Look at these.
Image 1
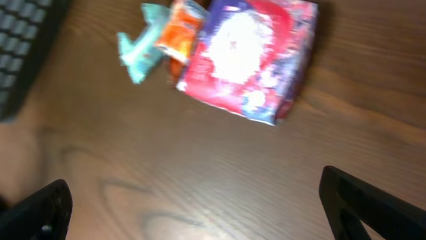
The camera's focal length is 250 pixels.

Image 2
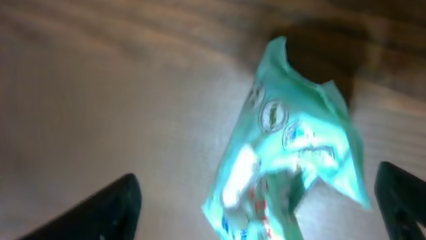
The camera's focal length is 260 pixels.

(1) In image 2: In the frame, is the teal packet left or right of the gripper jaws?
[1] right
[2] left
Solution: [1] right
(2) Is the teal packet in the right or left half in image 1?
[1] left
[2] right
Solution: [1] left
